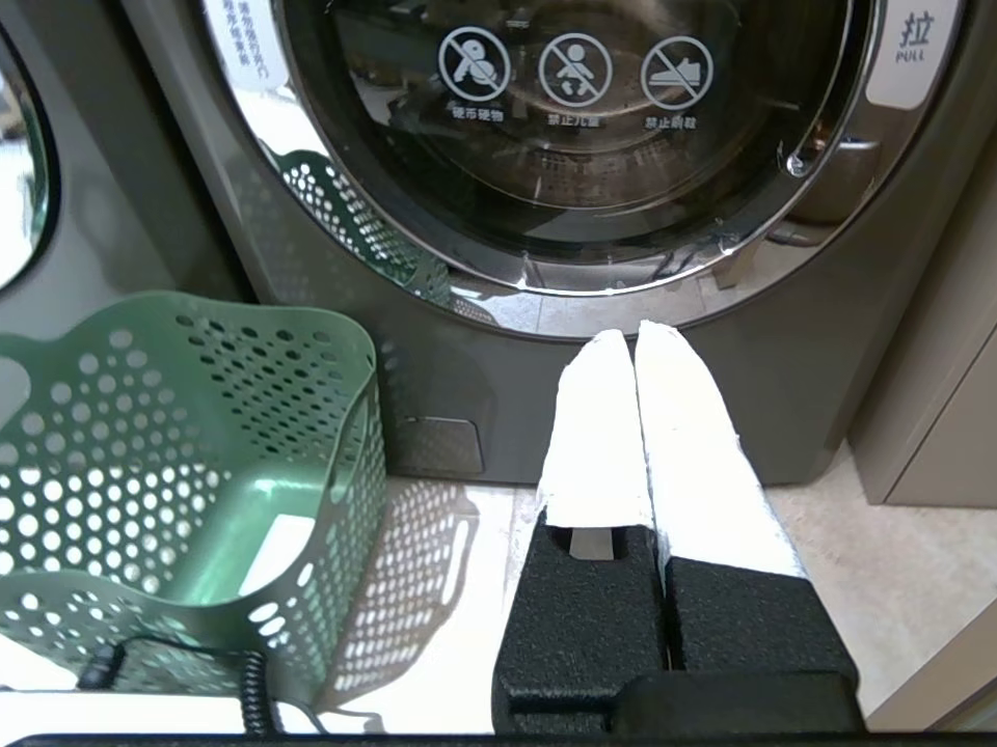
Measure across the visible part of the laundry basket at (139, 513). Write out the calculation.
Real size ≈ 33.5 cm
Edge pixels: (125, 639), (166, 292)
Size in the image = √((166 - 125)² + (639 - 292)²) = 349 px
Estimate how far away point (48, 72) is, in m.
0.528
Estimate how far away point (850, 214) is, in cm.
56.2
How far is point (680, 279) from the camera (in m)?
0.598
